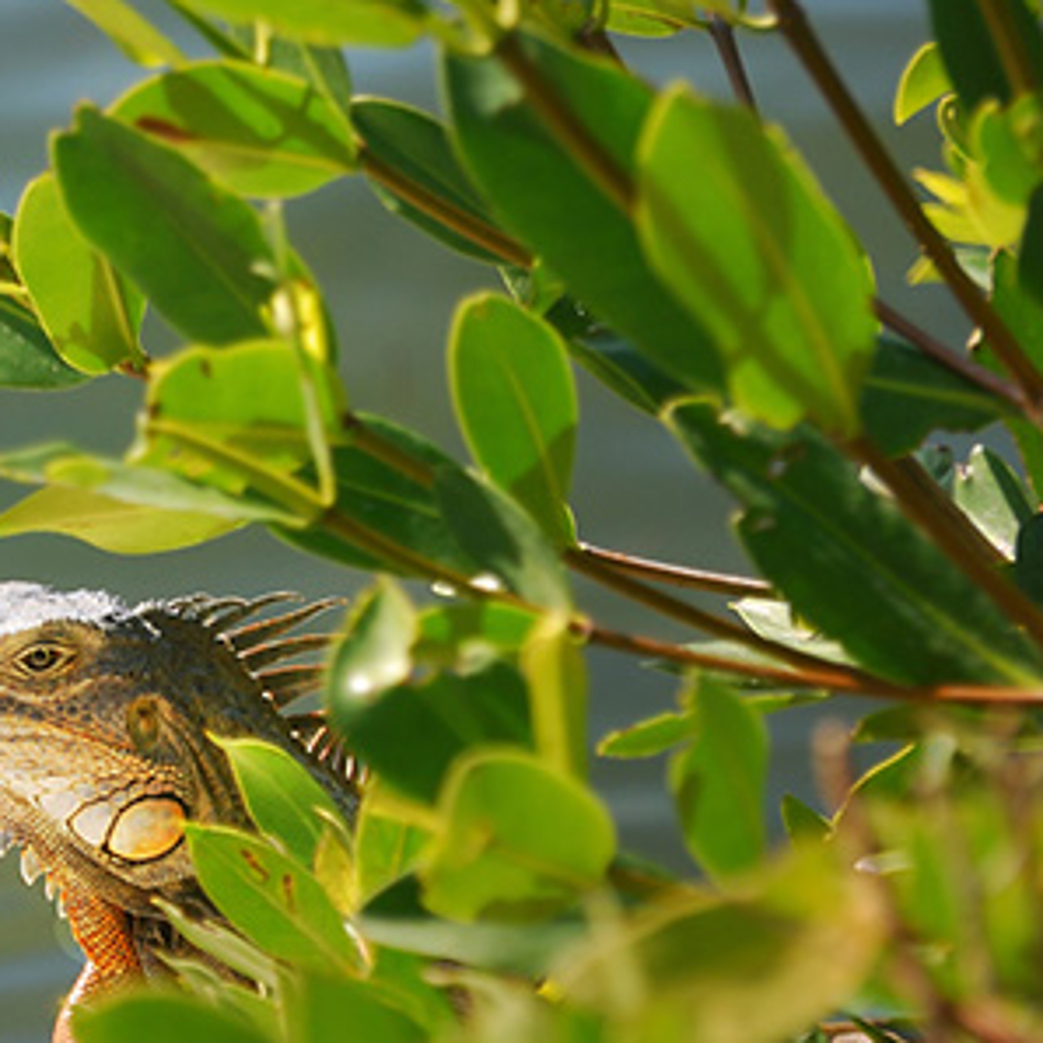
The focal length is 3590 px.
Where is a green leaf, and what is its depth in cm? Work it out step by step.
Pixel: (855, 558)
Opposite edges: (673, 407), (1034, 680)
Size in pixels = sqrt((1034 - 673)**2 + (680 - 407)**2) = 453 px
Real size ~ 9.6 cm
Depth = focal length * real size / size in pixels = 3590 * 9.6 / 453 = 76.1 cm
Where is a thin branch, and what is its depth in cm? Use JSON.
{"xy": [691, 656], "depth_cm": 77.4}
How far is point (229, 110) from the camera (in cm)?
79.0
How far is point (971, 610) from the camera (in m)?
0.76
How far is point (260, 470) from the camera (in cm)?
75.3
